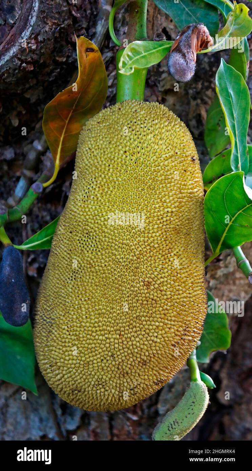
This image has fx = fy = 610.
[request] Range to the small green fruit stalk at column 185, row 407?
[reply] approximately 69.1cm
[request] Checking: how far is the jackfruit from my camera right now?
[reply] approximately 66.9cm
[request] distance from camera to the brown withered leaf at column 75, row 104?
[reply] approximately 74.3cm
[request] I need to know: is the dried flower spike at column 187, row 50 over 100cm from the camera?
[reply] no
